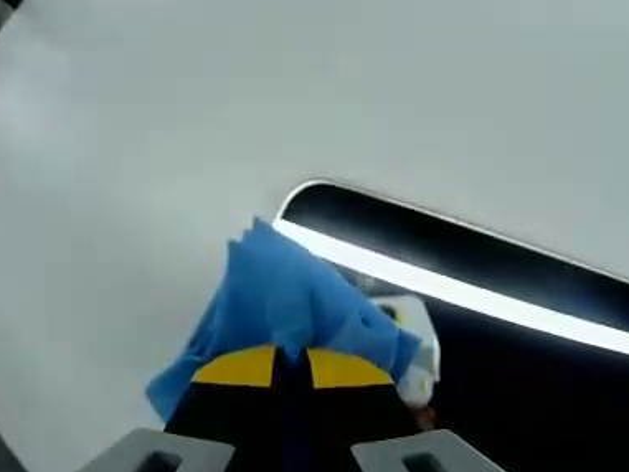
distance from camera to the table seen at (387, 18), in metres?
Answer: 0.171
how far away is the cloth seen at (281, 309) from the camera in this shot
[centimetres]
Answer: 11.7
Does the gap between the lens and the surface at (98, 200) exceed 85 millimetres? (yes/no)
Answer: Yes
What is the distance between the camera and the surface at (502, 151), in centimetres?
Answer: 14.2
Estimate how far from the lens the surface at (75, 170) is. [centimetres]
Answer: 19.0
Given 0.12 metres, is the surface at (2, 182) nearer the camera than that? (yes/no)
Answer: No
